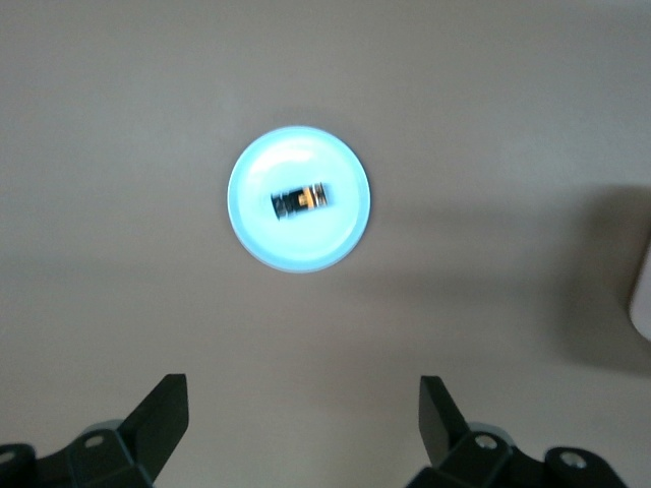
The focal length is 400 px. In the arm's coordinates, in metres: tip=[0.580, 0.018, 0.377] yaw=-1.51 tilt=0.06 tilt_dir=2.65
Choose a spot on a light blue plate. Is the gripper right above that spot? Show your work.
Light blue plate: at (292, 158)
Spot straight below the gripper: (330, 255)
Gap right in the picture ~ -0.046 m
Gap up in the picture ~ 0.129 m
Picture right, in the arm's axes = (cos(yaw), sin(yaw)) = (cos(-1.51), sin(-1.51)) = (0.061, -0.998)
Picture up, in the arm's axes = (-sin(yaw), cos(yaw)) = (0.998, 0.061)
Move = gap right * picture right + gap up * picture up = -0.046 * (0.061, -0.998) + 0.129 * (0.998, 0.061) = (0.126, 0.054) m
New position = tip + move = (0.580, 0.018) + (0.126, 0.054) = (0.706, 0.072) m
Length of the move = sqrt(0.126**2 + 0.054**2) = 0.137 m
Lined up (within 0.02 m)? 0.137 >= 0.02, so no
